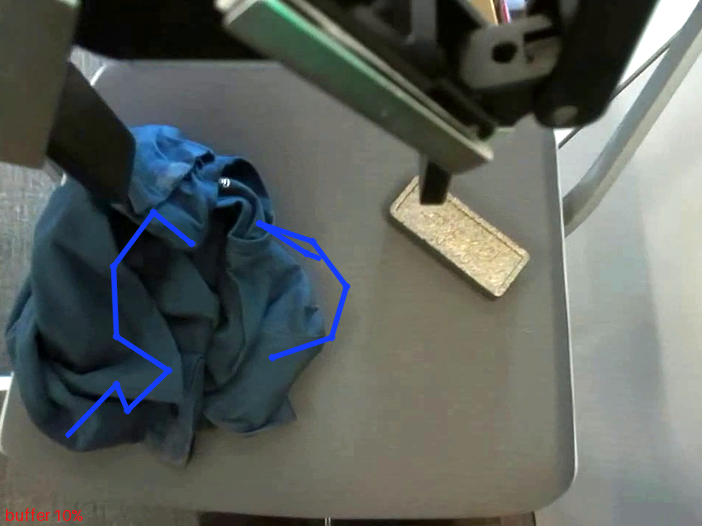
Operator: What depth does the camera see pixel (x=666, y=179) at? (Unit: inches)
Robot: Maybe 24.8 in.
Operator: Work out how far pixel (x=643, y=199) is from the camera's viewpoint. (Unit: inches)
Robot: The camera is 26.7 in from pixel (x=643, y=199).
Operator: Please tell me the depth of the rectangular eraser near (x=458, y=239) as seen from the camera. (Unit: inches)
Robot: Looks like 19.1 in.
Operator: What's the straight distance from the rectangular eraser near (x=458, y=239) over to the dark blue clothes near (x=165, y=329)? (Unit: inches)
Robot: Approximately 10.2 in.
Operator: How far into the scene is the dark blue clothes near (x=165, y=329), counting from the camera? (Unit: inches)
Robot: It's 16.7 in away.
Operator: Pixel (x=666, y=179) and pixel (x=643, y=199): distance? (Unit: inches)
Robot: About 2.1 in apart.
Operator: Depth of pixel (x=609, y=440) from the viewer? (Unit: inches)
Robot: Roughly 30.6 in.
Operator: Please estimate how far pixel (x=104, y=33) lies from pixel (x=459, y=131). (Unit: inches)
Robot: 2.6 in
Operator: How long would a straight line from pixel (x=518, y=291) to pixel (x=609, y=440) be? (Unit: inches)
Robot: Just about 16.8 in.
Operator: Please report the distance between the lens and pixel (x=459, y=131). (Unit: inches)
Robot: Depth: 4.2 in.
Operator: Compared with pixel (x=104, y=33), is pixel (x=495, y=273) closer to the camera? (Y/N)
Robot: N
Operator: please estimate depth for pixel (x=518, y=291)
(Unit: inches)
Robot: That's 19.8 in.
